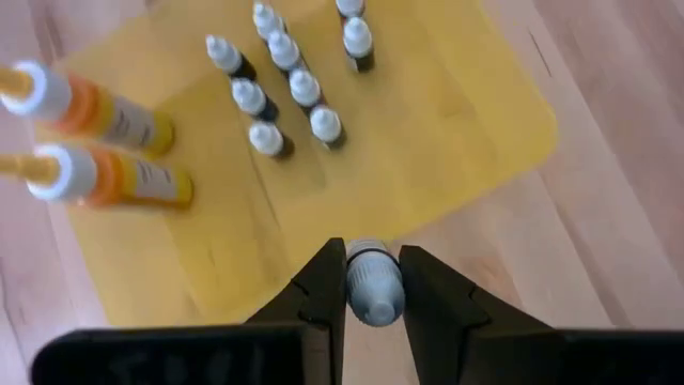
[request] Someone who gets it wrong says the white cap at x=46, y=103 is on which side of the gripper in the camera view, right or left?
[reply] Right.
[request] To tow the white cap at x=46, y=103 toward the nearer side edge of the picture, do you pull it right?
[reply] No.
